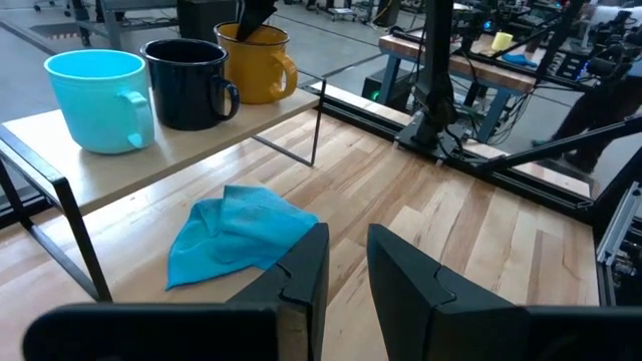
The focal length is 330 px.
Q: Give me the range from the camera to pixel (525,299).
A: around 18.6 inches
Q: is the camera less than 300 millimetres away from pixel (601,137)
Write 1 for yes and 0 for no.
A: 0
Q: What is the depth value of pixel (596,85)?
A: around 55.3 inches
